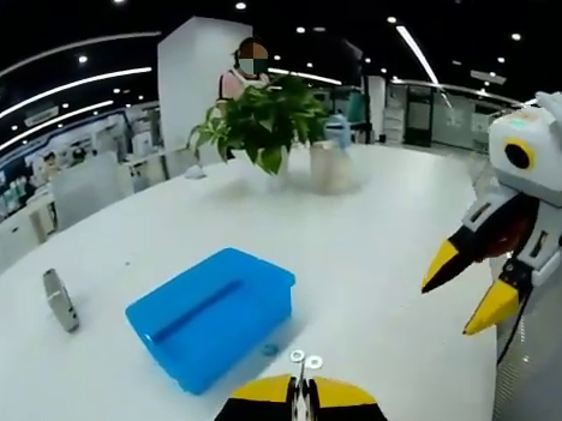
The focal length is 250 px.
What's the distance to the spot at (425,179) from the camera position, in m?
0.802
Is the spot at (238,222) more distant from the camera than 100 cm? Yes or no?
no
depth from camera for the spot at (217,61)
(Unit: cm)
273.2
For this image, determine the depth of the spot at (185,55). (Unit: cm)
275.0
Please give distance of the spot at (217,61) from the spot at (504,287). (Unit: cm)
340.1
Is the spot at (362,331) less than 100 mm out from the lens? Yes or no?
no
